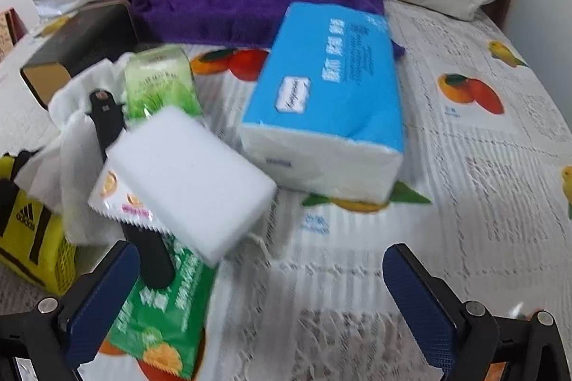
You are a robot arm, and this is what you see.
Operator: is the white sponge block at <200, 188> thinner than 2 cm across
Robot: nope
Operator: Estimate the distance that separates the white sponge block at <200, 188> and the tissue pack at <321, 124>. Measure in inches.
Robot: approximately 2.6 in
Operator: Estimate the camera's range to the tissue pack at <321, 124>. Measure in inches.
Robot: approximately 5.6 in
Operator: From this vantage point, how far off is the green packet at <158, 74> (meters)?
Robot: approximately 0.212 m
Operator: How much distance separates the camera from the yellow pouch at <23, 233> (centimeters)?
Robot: approximately 13.1 cm
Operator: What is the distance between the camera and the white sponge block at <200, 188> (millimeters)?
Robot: approximately 136 mm
